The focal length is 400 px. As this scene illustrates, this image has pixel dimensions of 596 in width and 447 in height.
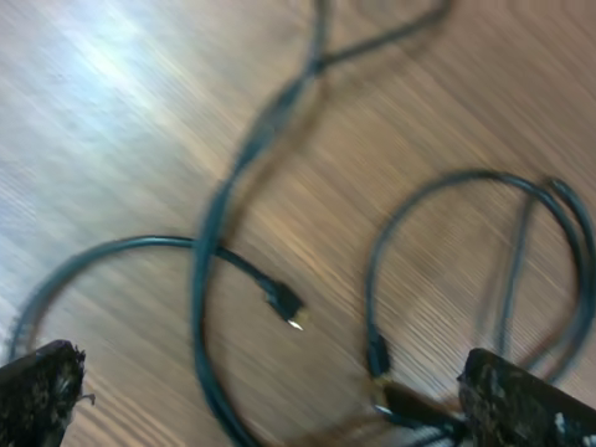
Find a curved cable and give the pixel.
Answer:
(203, 248)

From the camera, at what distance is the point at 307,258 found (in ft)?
0.78

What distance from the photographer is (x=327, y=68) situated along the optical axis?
0.24 metres

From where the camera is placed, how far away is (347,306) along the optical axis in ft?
0.80

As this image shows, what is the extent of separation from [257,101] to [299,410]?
18.3 centimetres

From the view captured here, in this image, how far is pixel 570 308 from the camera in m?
0.28

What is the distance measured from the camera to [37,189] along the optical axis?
207 millimetres

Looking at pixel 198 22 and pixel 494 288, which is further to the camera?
pixel 494 288

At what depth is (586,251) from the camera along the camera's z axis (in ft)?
0.91

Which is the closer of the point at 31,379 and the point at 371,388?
the point at 31,379

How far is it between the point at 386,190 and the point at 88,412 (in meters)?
0.21

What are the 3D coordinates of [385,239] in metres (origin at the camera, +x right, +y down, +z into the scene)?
(0.053, 0.009, 0.247)

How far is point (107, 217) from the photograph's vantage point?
21.5 cm

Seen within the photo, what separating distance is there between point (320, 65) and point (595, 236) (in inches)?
8.43

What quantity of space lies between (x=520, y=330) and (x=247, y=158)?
0.21 meters

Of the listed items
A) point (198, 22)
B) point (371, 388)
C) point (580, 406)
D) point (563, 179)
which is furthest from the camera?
point (563, 179)

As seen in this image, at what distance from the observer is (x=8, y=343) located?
206 mm

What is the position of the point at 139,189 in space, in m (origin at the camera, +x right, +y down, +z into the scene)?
(-0.088, -0.019, 0.218)
